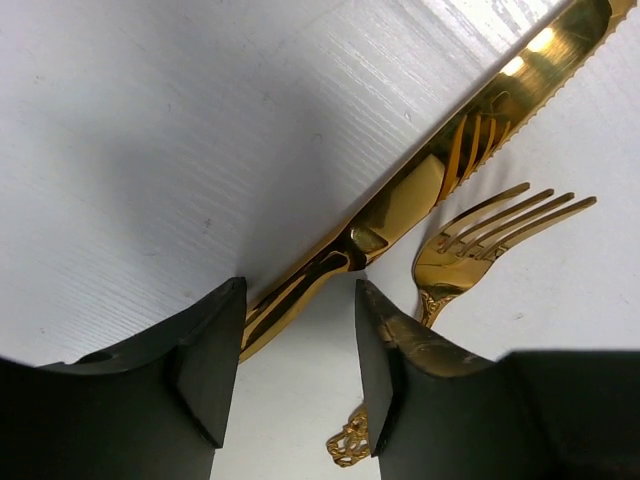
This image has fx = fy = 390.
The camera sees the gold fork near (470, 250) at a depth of 13.7 centimeters.
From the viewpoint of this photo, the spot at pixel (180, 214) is 13.2 centimeters away.
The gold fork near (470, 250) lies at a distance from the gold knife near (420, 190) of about 3.2 centimeters.
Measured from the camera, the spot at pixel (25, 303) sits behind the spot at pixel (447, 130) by 4.7 centimeters.
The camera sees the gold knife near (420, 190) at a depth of 12.3 centimeters.
